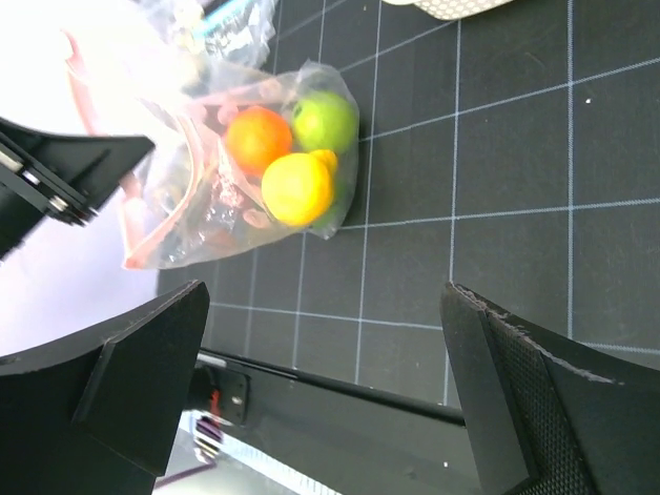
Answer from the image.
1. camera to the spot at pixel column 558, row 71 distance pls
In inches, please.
about 14.0 inches
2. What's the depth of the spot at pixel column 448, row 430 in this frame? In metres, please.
about 0.376 metres
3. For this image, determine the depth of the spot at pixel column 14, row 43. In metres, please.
about 0.720 metres
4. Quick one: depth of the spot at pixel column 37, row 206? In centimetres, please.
about 30.8 centimetres
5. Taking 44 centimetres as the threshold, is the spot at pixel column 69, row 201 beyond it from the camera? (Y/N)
N
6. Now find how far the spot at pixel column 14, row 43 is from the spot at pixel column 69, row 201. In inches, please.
about 24.4 inches
